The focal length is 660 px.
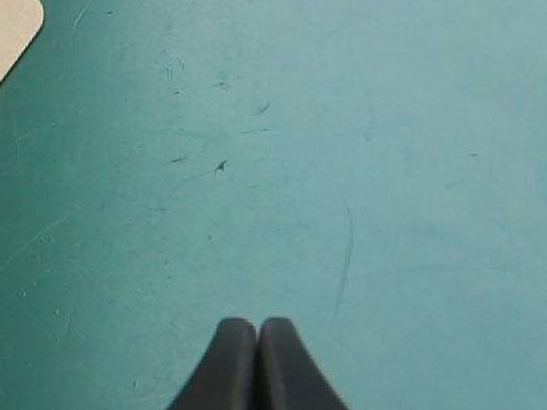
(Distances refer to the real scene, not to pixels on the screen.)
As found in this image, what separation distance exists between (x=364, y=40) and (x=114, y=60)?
0.113m

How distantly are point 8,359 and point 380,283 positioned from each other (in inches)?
5.32

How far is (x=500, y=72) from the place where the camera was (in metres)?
0.288

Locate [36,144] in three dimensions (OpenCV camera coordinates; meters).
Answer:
(-0.098, -0.025, 0.271)

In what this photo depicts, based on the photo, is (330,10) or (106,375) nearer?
(106,375)

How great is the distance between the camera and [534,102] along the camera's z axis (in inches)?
11.08

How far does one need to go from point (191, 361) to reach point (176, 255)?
4.0cm

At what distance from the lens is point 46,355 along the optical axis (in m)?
0.231

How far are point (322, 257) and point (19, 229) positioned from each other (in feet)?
0.385

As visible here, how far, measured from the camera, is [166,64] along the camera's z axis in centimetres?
29.1

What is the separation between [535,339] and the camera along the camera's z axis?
0.770ft

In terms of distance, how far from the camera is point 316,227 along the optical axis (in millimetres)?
254

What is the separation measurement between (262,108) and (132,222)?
0.074m

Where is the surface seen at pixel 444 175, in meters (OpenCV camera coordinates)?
(0.068, -0.012, 0.265)

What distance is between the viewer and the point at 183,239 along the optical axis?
251 millimetres

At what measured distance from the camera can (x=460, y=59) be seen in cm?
29.2

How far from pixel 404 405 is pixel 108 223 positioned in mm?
127

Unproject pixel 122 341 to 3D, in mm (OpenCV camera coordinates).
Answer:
(-54, 48, 233)

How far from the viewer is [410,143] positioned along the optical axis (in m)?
0.272
